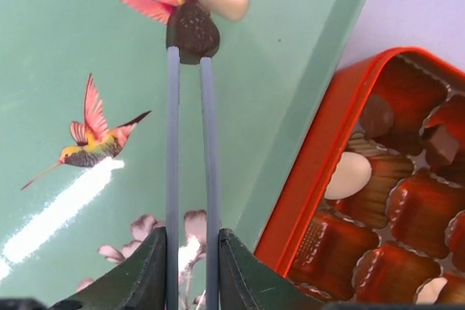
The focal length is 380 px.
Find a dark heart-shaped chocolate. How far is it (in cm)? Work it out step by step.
Location: (192, 31)
Endpoints: (167, 46), (212, 22)
Size in pixels = √((212 - 167)² + (46 - 22)²) = 51 px
True size ≈ 2.8 cm
Distance = focal length · true size / size in pixels = 380 · 2.8 / 51 = 20.9 cm
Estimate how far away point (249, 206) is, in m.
0.230
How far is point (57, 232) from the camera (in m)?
0.217
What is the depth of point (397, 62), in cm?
18.9
